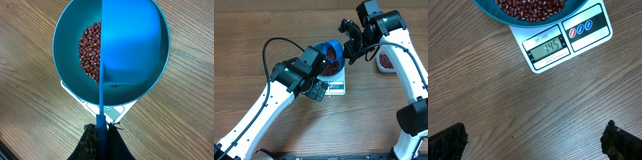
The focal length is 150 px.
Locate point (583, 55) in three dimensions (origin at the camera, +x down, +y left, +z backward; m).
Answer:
(-0.045, -0.089, -0.265)

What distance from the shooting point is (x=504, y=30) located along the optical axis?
0.265 meters

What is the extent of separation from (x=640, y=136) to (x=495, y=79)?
0.314 meters

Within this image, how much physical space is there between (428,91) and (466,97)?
7.8 centimetres

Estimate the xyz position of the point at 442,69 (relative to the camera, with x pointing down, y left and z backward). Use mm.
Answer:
(-21, 181, -283)

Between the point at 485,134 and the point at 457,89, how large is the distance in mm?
110

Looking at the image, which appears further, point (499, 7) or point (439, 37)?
point (439, 37)

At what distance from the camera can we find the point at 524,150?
30.6 centimetres

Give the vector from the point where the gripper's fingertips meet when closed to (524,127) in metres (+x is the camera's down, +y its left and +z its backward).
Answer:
(0.064, 0.022, -0.201)

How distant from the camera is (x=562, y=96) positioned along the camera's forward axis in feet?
0.922

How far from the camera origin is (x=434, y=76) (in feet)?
0.940

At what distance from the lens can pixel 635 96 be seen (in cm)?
27.4

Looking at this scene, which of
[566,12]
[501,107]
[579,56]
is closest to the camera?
[566,12]

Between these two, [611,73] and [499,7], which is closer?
[499,7]

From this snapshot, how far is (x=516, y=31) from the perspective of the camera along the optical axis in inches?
9.61

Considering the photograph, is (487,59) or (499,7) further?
(487,59)

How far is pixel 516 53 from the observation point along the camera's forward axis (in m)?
0.271

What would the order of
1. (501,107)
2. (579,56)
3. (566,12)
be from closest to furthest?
(566,12)
(579,56)
(501,107)

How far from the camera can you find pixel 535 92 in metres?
0.282

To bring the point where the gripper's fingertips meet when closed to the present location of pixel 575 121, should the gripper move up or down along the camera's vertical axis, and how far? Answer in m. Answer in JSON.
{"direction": "down", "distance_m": 0.049}

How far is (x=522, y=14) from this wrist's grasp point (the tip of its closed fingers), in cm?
17.0

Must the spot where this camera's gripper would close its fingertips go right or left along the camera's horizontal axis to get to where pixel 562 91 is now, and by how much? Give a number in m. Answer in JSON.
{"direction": "right", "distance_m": 0.053}

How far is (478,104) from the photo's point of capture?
293mm

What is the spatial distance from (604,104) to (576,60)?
4.13 inches

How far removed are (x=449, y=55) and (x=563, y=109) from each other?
0.244 m

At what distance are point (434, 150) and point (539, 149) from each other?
26.7 centimetres

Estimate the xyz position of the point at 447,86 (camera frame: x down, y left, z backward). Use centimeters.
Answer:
(1.2, 17.4, -28.9)
